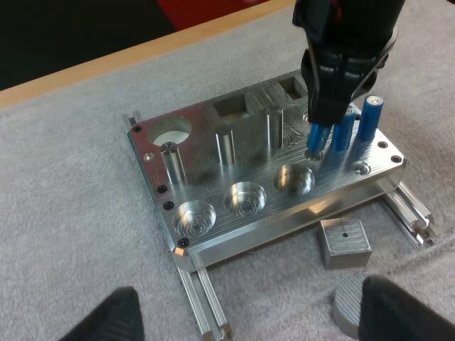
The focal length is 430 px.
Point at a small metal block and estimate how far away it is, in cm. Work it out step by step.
Pixel: (343, 241)
Endpoints: (342, 219), (347, 267)
Size in the image = sqrt((347 - 342)^2 + (267 - 219)^2) = 48 px
Actual size ≈ 4.6 cm
Depth = focal length * actual size / size in the image = 430 * 4.6 / 48 = 41.2 cm
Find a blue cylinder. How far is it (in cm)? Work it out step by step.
Pixel: (373, 102)
Endpoints: (364, 141), (375, 95)
Size in the image = sqrt((375 - 364)^2 + (141 - 95)^2) = 47 px
Actual size ≈ 4.9 cm
Depth = focal length * actual size / size in the image = 430 * 4.9 / 47 = 44.8 cm
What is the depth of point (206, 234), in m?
0.39
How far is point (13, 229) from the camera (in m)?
0.48
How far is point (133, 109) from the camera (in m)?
0.59
